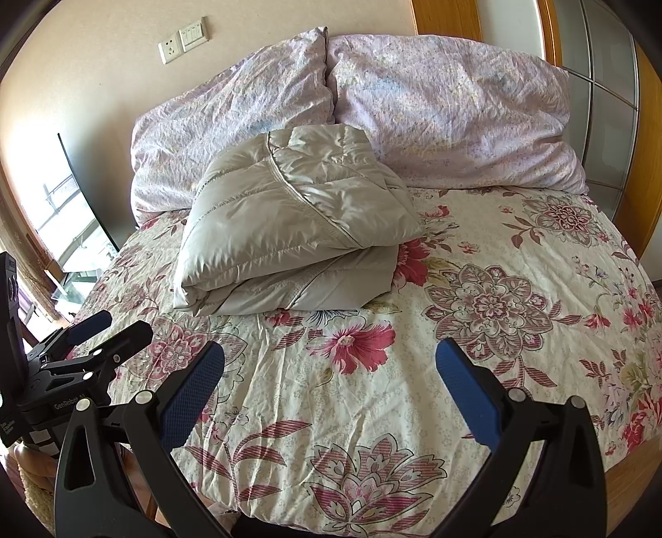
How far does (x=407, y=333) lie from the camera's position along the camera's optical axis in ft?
0.773

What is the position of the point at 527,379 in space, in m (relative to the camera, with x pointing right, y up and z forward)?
(0.182, -0.103, 0.166)

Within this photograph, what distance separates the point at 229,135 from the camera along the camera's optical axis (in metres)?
0.466

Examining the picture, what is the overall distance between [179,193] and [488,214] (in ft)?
2.139

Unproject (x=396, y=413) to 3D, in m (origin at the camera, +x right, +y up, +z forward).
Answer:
(0.054, -0.120, 0.182)

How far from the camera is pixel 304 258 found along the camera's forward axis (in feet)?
0.776

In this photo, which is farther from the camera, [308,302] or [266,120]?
[266,120]

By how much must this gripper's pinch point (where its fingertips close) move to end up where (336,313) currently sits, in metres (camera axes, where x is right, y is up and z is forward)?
(0.005, -0.011, 0.140)

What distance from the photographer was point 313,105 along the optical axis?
41.7cm

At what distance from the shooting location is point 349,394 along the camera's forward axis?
0.203 m

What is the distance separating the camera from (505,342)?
0.200m

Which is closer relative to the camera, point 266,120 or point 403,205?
point 403,205

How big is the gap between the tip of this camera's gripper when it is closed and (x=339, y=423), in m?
0.109

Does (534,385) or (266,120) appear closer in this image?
(534,385)

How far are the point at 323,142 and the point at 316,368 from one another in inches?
11.55

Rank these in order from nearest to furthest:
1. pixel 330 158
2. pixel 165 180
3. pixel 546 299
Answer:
pixel 546 299 → pixel 330 158 → pixel 165 180

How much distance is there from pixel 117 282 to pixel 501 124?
83.2cm

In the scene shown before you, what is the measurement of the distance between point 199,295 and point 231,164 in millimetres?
200

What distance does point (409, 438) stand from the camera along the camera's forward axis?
0.537 ft

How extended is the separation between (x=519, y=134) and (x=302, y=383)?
0.534 metres

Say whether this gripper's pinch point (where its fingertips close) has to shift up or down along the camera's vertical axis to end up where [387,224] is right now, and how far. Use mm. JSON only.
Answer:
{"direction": "up", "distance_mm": 79}

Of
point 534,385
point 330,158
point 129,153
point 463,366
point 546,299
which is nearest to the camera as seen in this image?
point 463,366

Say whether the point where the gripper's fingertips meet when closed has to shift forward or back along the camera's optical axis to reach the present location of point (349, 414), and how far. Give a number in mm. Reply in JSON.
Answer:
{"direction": "forward", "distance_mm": 60}

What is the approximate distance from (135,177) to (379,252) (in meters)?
0.741

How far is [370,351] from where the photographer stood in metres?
0.229

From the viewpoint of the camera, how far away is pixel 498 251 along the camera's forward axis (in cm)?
28.6

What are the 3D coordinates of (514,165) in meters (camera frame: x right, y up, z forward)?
(0.342, 0.192, 0.353)
